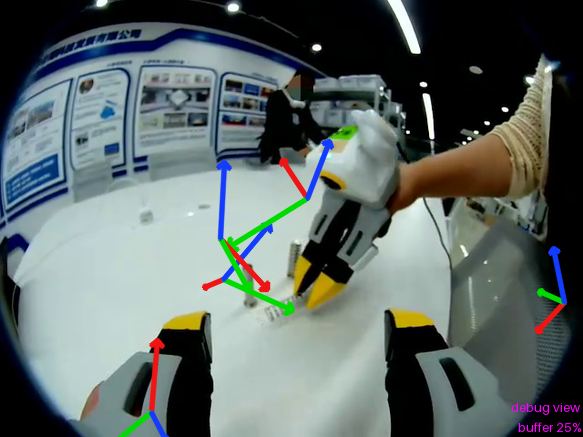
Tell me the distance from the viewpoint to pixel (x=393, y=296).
24.1 cm
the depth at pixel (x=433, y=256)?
34.4 cm
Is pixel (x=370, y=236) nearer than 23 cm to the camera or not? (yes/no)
Yes
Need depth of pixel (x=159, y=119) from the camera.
144.1 cm
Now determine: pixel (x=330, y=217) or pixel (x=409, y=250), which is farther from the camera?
Pixel (x=409, y=250)
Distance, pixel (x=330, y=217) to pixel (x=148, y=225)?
42.0 cm
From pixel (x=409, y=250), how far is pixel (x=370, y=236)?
26.6 cm
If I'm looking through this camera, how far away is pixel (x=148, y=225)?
36.6 cm
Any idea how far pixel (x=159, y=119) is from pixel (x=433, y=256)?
234.2 cm
